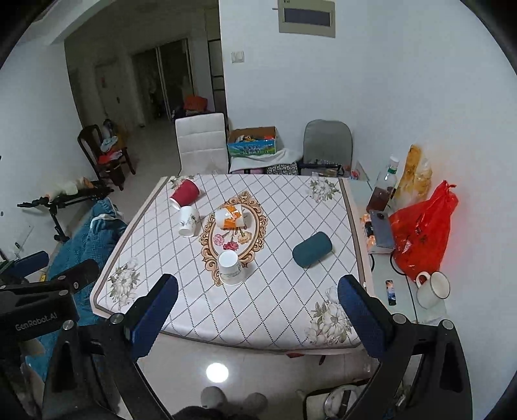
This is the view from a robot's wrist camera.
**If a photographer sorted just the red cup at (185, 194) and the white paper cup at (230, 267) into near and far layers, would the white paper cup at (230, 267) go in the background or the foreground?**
The foreground.

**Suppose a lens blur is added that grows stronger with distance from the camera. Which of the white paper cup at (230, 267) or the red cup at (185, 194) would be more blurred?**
The red cup.

